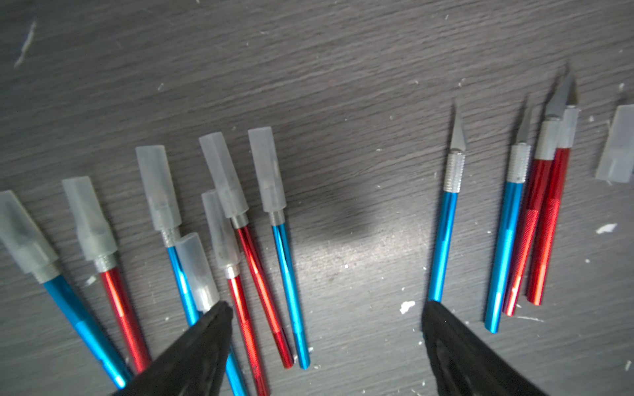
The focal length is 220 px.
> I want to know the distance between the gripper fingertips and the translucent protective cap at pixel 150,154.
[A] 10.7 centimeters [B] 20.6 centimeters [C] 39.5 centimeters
A
